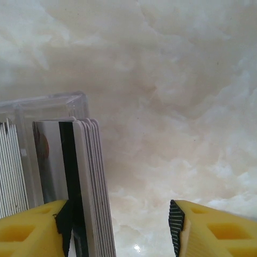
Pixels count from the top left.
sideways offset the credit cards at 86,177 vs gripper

Left by 1.4 cm

